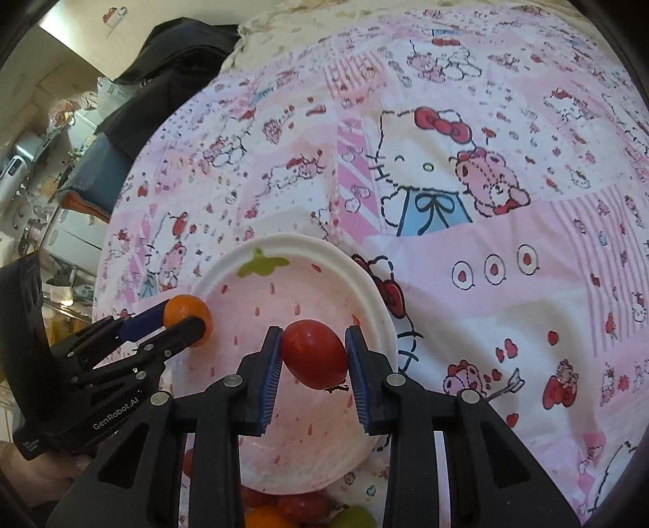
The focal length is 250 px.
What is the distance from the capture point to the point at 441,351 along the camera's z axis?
0.125 m

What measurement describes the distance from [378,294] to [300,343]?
61 mm

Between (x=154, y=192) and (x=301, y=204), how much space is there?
304 mm

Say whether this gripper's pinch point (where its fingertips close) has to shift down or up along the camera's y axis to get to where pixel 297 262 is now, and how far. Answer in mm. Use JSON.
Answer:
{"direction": "up", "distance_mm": 42}

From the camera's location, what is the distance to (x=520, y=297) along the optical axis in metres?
0.104

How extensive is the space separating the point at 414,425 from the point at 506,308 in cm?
9.9

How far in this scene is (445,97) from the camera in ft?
0.564

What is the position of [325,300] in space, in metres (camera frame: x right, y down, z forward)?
(0.008, 0.022, 0.178)

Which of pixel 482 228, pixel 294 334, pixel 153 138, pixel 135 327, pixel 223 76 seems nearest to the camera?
pixel 294 334

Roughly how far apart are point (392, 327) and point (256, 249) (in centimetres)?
12.7

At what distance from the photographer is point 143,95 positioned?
1.537ft

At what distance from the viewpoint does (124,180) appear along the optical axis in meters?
0.414

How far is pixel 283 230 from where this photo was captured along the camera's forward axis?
0.201 meters

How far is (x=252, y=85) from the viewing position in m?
0.426

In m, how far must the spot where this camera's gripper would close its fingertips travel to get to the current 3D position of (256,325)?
0.090

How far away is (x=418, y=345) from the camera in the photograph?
136 mm

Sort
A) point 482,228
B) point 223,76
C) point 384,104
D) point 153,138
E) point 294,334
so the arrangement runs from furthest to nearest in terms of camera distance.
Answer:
point 223,76
point 153,138
point 384,104
point 482,228
point 294,334

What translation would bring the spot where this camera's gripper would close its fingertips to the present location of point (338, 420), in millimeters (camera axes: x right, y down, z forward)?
(15, 64, 15)

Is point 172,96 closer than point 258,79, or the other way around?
point 258,79

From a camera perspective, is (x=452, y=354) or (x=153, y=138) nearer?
(x=452, y=354)

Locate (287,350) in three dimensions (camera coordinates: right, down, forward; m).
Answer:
(-0.012, 0.035, 0.105)

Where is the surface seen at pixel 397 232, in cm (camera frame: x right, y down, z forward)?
(5.4, -2.4, 15.4)

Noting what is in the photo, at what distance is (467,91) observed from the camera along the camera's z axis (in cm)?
16.3

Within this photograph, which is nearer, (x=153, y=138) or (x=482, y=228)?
(x=482, y=228)

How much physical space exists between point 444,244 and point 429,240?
0.010 m

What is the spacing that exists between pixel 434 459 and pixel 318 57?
517 mm

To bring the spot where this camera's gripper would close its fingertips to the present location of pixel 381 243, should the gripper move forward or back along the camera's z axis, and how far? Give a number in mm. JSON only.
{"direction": "forward", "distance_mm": 21}
